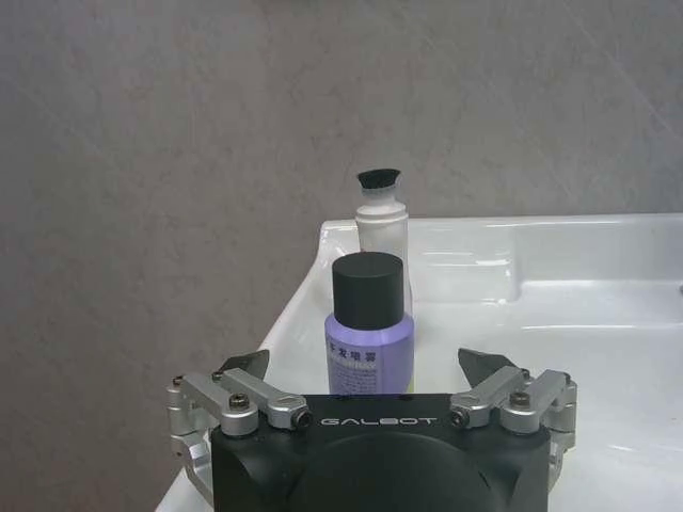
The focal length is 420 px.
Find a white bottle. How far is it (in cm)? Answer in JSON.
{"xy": [381, 220], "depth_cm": 29.6}
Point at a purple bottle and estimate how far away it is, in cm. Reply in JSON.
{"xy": [368, 332], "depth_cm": 18.6}
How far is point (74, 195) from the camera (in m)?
0.530
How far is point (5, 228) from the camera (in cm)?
56.0
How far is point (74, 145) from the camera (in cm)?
50.6
